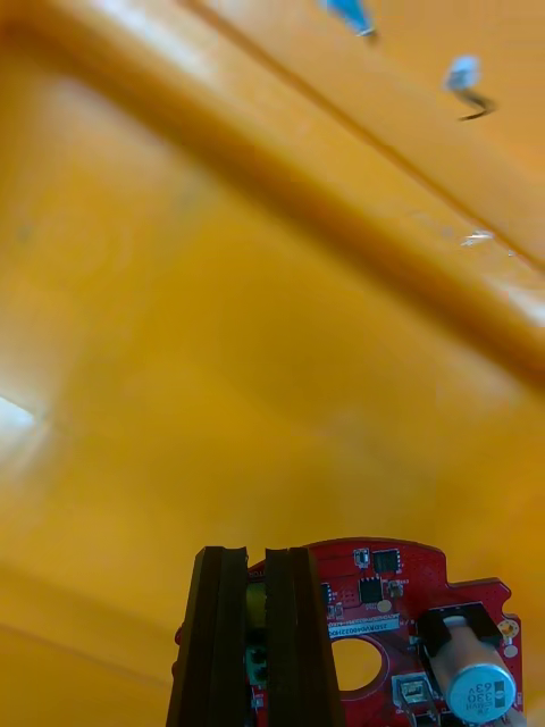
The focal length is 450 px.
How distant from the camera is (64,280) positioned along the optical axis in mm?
176

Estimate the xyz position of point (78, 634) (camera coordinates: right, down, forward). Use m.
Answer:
(-0.101, 0.157, 0.245)

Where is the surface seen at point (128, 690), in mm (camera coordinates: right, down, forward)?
(-76, 192, 251)

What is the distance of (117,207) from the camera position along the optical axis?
16.7 centimetres

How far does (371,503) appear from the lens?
0.736ft

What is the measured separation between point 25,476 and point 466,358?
0.21 meters

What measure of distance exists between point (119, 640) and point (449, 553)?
0.19 metres

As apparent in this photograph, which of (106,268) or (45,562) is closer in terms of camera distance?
(106,268)

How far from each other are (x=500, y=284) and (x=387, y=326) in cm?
4.7

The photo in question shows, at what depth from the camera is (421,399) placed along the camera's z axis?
0.20 metres

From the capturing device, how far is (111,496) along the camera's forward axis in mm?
214

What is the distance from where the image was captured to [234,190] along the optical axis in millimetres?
167

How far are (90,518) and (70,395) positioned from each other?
6.7 centimetres

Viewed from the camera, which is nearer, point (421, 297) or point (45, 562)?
point (421, 297)

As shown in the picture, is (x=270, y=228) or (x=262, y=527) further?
(x=262, y=527)

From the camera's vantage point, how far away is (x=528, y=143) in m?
0.17

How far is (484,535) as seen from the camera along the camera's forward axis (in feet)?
0.77
